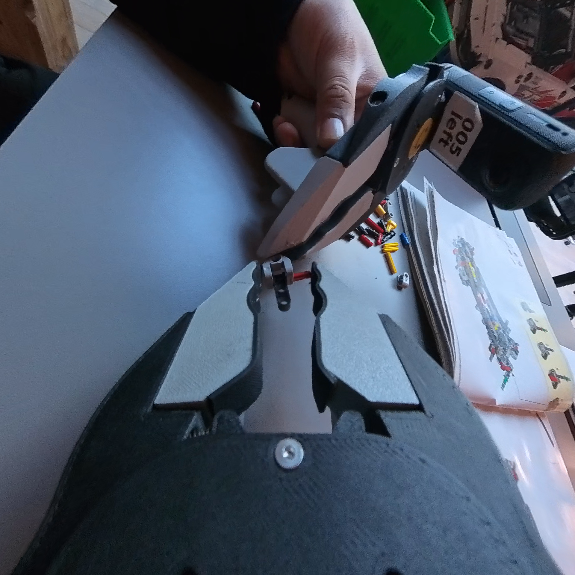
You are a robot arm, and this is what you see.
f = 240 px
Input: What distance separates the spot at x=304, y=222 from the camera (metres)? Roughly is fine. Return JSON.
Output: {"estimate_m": 0.13}
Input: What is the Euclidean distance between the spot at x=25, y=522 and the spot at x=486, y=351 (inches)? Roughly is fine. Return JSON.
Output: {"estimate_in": 13}
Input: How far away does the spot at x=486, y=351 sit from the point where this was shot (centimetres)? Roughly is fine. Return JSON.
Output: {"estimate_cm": 25}
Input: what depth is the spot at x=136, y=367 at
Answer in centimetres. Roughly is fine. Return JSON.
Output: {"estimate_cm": 7}
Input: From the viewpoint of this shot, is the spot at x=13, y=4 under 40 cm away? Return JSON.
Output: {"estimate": false}
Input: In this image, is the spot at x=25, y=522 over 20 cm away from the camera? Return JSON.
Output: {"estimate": false}
